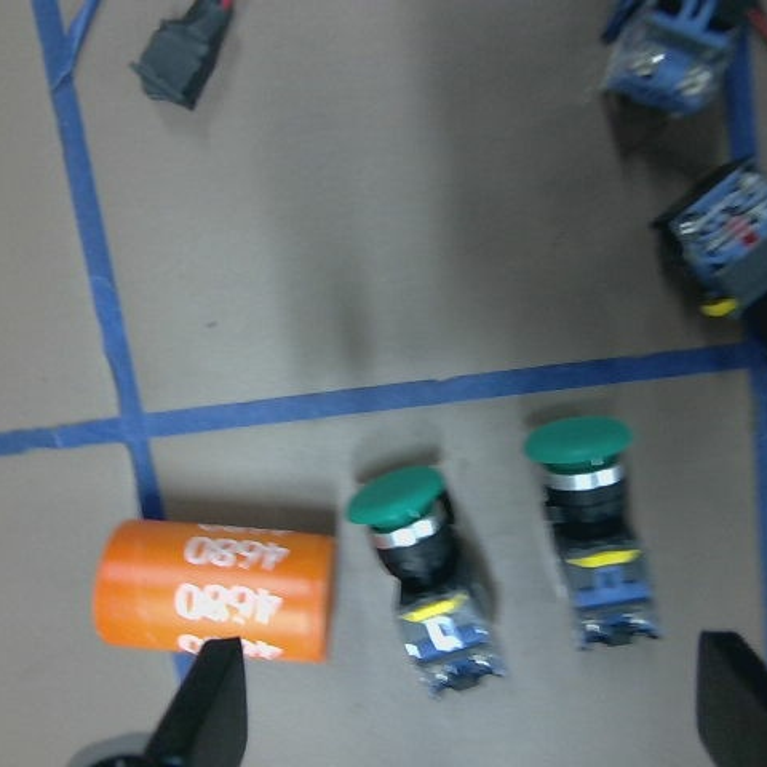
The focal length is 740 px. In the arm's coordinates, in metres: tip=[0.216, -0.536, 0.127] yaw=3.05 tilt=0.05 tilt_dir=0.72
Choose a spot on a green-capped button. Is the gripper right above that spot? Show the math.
Green-capped button: at (400, 496)
Spot straight below the gripper: (453, 481)
Offset right in the image ≈ -0.019 m
Offset up in the image ≈ 0.003 m
Image right, in the arm's axes = (cos(yaw), sin(yaw)) = (cos(3.05), sin(3.05)) = (-0.996, 0.091)
Image up, in the arm's axes = (-sin(yaw), cos(yaw)) = (-0.091, -0.996)
Move = offset right * image right + offset up * image up = -0.019 * (-0.996, 0.091) + 0.003 * (-0.091, -0.996) = (0.019, -0.005) m
Target = tip + move = (0.216, -0.536) + (0.019, -0.005) = (0.235, -0.541) m
Distance to move = sqrt(0.019^2 + (-0.005)^2) = 0.01965 m
Lined up (within 0.02 m)? 0.01965 < 0.02, so yes
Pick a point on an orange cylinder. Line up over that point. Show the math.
Orange cylinder: at (181, 584)
Spot straight below the gripper: (453, 481)
Offset right in the image ≈ -0.095 m
Offset up in the image ≈ -0.024 m
Image right, in the arm's axes = (cos(yaw), sin(yaw)) = (cos(3.05), sin(3.05)) = (-0.996, 0.091)
Image up, in the arm's axes = (-sin(yaw), cos(yaw)) = (-0.091, -0.996)
Move = offset right * image right + offset up * image up = -0.095 * (-0.996, 0.091) + (-0.024) * (-0.091, -0.996) = (0.097, 0.015) m
Target = tip + move = (0.216, -0.536) + (0.097, 0.015) = (0.313, -0.521) m
Distance to move = sqrt(0.097^2 + 0.015^2) = 0.098 m
Lined up before the move (within 0.02 m)? 0.098 >= 0.02, so no
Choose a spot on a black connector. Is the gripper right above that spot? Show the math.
Black connector: at (173, 67)
Spot straight below the gripper: (453, 481)
Offset right in the image ≈ -0.093 m
Offset up in the image ≈ 0.152 m
Image right, in the arm's axes = (cos(yaw), sin(yaw)) = (cos(3.05), sin(3.05)) = (-0.996, 0.091)
Image up, in the arm's axes = (-sin(yaw), cos(yaw)) = (-0.091, -0.996)
Move = offset right * image right + offset up * image up = -0.093 * (-0.996, 0.091) + 0.152 * (-0.091, -0.996) = (0.079, -0.160) m
Target = tip + move = (0.216, -0.536) + (0.079, -0.160) = (0.295, -0.696) m
Distance to move = sqrt(0.079^2 + (-0.160)^2) = 0.178 m
Lined up (within 0.02 m)? 0.178 >= 0.02, so no
